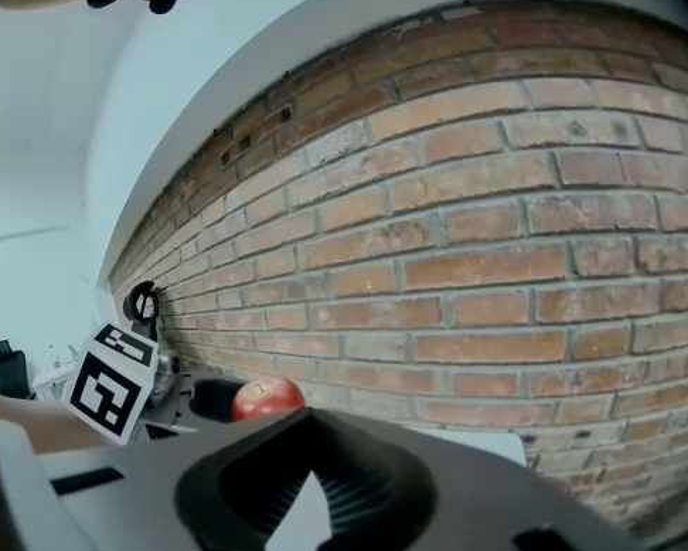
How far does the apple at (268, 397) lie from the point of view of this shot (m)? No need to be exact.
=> 0.17 meters.
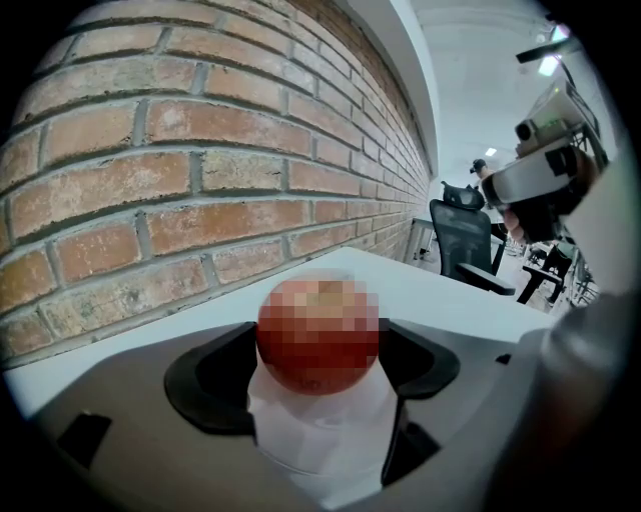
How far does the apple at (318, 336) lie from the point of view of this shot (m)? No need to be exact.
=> 0.07 meters.
